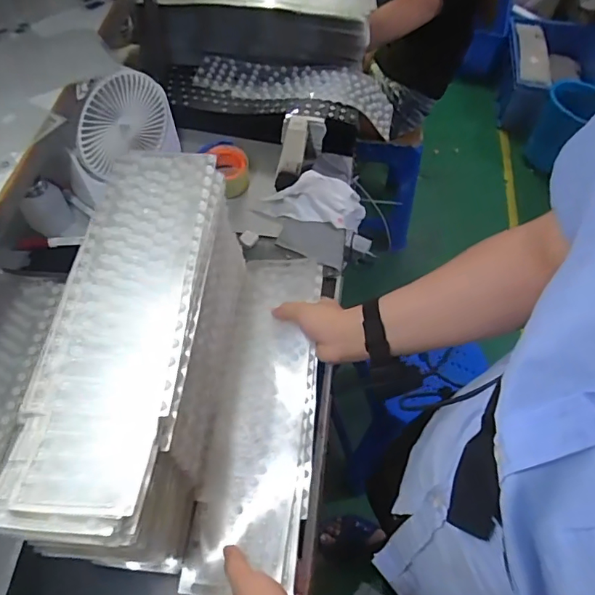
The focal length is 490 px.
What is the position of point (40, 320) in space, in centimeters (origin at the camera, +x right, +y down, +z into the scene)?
(-36.4, 3.2, 68.5)

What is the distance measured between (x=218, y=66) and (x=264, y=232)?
1.421 ft

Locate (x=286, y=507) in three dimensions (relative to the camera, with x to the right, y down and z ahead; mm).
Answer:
(-13, 239, 550)

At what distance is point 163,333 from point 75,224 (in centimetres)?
48.7

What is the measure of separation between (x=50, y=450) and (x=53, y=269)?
19.02 inches

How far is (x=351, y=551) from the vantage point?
4.278 feet

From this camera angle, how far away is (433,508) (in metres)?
0.411

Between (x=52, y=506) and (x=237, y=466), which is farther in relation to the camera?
(x=237, y=466)

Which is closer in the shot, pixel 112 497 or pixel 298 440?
pixel 112 497

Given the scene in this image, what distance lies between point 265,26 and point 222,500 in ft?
3.030

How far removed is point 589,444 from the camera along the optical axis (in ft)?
0.875

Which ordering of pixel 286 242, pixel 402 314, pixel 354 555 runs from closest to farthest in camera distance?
pixel 402 314, pixel 286 242, pixel 354 555

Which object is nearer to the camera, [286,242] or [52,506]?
[52,506]

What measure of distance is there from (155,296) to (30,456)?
18.0 cm

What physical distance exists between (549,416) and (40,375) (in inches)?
15.82

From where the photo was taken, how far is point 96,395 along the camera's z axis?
423 millimetres

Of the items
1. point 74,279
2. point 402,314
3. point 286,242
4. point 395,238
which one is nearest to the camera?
point 74,279

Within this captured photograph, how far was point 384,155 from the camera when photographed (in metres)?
1.907

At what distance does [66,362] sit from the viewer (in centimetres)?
43.9

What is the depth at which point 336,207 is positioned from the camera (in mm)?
871

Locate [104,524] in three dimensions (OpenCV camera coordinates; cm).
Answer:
(-14.3, 16.8, 35.5)

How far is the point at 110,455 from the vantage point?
1.280 feet

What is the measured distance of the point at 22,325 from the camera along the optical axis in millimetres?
680
